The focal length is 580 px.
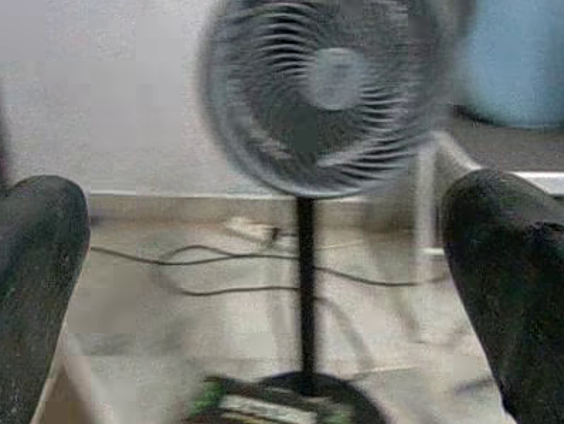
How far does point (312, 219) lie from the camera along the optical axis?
76.7 centimetres

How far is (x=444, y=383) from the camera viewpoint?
3.601 feet

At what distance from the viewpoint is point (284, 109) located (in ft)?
1.896

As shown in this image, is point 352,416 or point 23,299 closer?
point 23,299

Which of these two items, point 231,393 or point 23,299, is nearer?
point 23,299

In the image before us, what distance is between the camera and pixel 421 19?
0.571 m

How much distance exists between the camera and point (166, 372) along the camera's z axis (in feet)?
3.477

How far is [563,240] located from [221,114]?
1.654ft

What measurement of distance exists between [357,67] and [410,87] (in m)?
0.066

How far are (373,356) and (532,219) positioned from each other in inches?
43.19

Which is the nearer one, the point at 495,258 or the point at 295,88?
the point at 495,258

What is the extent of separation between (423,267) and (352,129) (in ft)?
2.142

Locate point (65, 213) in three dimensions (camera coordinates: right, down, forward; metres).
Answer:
(-0.033, 0.000, 0.087)

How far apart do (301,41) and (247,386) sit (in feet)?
1.784

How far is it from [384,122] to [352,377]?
2.059 feet

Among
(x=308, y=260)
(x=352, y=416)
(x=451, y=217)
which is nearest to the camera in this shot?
(x=451, y=217)

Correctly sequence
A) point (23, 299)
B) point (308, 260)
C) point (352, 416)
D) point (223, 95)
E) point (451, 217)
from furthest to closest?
1. point (352, 416)
2. point (308, 260)
3. point (223, 95)
4. point (451, 217)
5. point (23, 299)

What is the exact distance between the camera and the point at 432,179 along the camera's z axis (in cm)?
117.6

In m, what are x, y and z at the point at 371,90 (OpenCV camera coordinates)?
(0.090, -0.123, 0.583)

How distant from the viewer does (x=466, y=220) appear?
95mm

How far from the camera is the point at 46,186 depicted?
88 mm

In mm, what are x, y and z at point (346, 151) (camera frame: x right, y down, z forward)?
(65, -63, 600)

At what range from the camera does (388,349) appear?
45.54 inches
